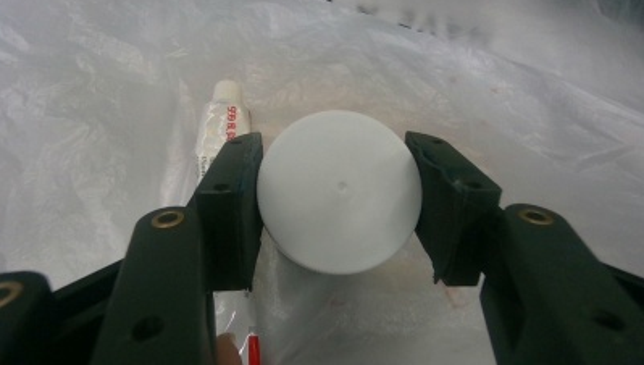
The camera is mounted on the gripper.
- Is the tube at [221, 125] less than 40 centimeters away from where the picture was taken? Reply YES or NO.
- YES.
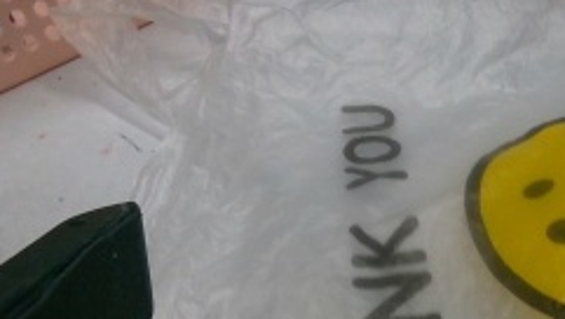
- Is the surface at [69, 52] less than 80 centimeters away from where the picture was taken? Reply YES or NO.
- YES.
